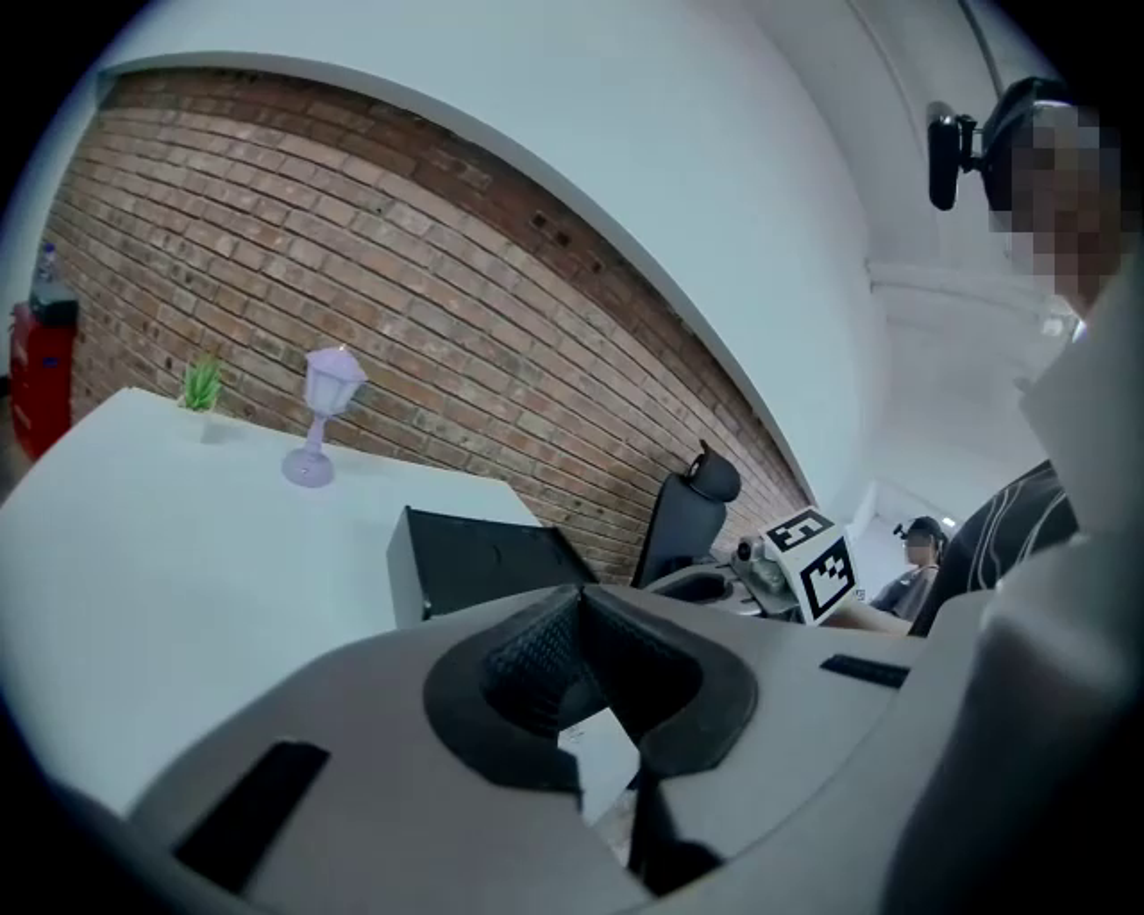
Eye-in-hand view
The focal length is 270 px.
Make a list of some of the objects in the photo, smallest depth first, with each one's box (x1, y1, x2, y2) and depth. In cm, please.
- black box: [388, 508, 597, 627]; 23.5 cm
- black office chair: [631, 441, 742, 588]; 83.6 cm

